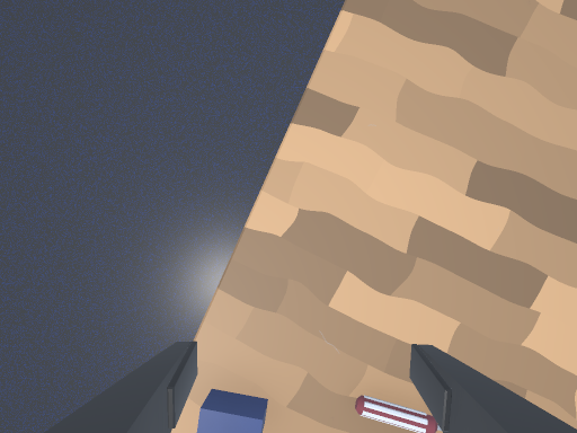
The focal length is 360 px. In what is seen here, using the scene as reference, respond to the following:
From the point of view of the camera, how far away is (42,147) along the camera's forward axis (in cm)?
103.3

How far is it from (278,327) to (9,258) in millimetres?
1083

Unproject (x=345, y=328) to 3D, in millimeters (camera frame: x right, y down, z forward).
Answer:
(51, 100, 319)

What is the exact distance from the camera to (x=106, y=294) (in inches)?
40.38

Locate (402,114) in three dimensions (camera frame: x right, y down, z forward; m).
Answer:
(0.099, -0.089, 0.312)

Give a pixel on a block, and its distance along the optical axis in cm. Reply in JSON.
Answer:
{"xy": [231, 413], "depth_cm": 29.6}

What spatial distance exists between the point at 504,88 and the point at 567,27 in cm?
7.0

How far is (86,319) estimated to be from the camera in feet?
3.38

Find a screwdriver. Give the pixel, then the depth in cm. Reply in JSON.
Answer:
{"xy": [396, 415], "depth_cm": 30.1}

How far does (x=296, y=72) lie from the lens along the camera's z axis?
97.4 cm

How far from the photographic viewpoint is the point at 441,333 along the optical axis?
1.025ft

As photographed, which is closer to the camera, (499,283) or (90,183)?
(499,283)

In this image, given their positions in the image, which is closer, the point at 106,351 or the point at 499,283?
the point at 499,283

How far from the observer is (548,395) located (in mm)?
306

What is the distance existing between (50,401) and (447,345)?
118.8 cm

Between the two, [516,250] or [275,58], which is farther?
[275,58]

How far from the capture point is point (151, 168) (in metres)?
1.01

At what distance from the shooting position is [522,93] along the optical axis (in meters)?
0.30

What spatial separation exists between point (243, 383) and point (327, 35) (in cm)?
91.5
